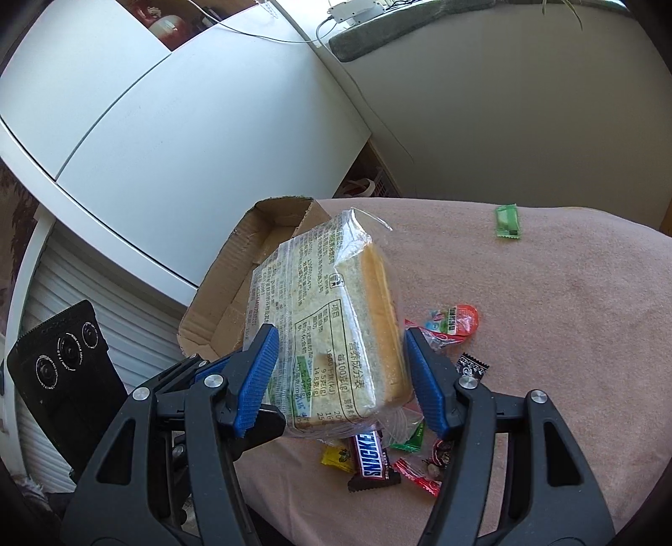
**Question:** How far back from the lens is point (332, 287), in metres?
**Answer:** 0.123 metres.

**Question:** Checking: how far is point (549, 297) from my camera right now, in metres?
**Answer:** About 0.159 metres from the camera.

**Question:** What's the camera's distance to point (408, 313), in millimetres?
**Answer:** Approximately 231 millimetres.

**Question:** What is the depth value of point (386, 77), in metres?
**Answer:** That's 0.499 metres.

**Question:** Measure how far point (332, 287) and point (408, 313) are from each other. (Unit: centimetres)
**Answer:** My estimate is 13.3 centimetres.

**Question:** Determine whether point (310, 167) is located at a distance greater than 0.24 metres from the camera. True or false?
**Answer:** True.

